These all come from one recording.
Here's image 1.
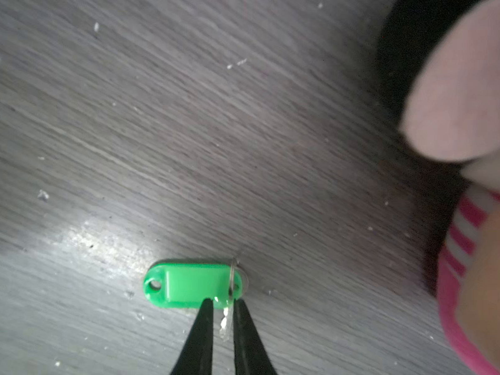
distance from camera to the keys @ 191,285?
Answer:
approximately 10.1 centimeters
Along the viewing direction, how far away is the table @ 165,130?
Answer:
approximately 9.0 centimeters
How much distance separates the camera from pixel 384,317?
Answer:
approximately 12.9 centimeters
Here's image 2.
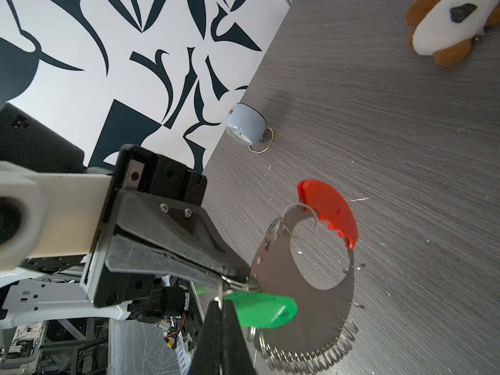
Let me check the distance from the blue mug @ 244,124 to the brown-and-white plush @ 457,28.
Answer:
approximately 29.8 centimeters
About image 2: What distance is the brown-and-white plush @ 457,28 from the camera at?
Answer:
approximately 27.6 centimeters
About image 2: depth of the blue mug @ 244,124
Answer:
approximately 43.1 centimeters
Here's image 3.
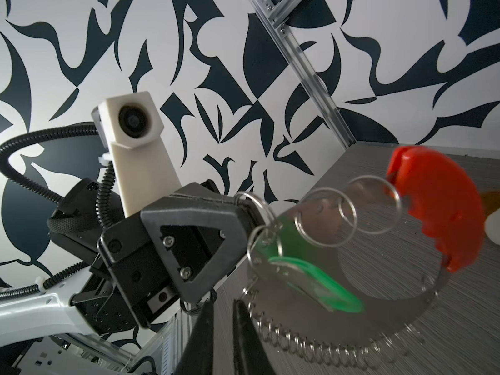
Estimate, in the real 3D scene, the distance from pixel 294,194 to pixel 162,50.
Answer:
approximately 56.4 centimeters
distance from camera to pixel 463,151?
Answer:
approximately 47.5 centimeters
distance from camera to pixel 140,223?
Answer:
approximately 12.9 centimeters
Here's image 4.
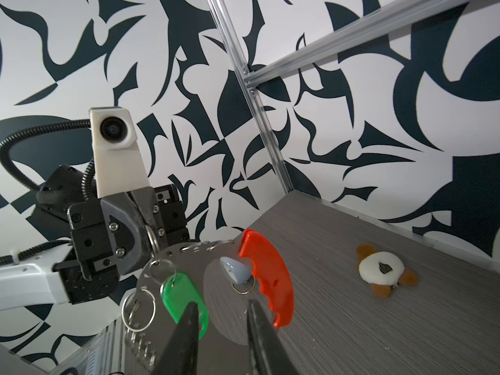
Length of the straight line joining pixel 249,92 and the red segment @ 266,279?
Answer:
approximately 67.7 centimeters
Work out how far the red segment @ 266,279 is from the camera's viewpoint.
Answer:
approximately 13.0 centimeters
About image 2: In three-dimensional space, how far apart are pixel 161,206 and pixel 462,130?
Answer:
approximately 33.3 centimeters
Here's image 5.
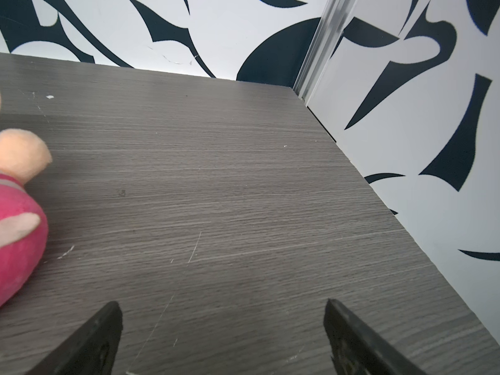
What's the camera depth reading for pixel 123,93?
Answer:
approximately 28.3 centimeters
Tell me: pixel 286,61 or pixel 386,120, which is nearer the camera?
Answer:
pixel 386,120
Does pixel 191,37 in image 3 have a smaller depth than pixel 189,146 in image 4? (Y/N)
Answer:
Y
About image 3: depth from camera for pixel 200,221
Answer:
approximately 10.3 centimeters
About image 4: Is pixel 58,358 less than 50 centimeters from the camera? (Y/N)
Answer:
N
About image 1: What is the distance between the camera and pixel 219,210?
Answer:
approximately 10.0 centimeters
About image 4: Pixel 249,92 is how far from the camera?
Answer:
approximately 71.0 centimeters
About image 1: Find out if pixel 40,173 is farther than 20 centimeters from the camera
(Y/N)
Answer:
N
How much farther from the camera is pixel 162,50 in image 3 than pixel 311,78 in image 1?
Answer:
41.8 centimeters
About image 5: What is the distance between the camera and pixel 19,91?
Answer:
approximately 22.6 centimeters
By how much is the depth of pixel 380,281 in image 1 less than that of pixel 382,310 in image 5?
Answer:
6.3 centimeters
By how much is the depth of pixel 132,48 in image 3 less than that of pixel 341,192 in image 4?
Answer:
17.1 centimeters
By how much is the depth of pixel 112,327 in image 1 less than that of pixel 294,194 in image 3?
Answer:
64.9 centimeters
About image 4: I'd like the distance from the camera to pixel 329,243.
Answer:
approximately 57.2 centimeters
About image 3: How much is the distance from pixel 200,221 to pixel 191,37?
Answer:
approximately 58.8 centimeters
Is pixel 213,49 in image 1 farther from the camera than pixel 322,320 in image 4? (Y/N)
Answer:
N
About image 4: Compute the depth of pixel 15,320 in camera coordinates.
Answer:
approximately 51.7 centimeters
